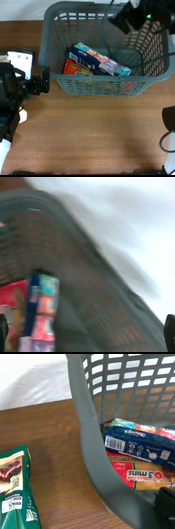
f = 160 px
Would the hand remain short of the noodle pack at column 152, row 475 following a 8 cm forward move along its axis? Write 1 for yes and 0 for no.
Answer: 1
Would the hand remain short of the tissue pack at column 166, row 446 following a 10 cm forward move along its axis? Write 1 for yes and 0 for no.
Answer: 1
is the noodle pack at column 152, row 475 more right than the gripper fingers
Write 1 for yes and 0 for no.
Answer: 1
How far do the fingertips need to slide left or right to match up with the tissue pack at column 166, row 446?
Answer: right 17.4 cm
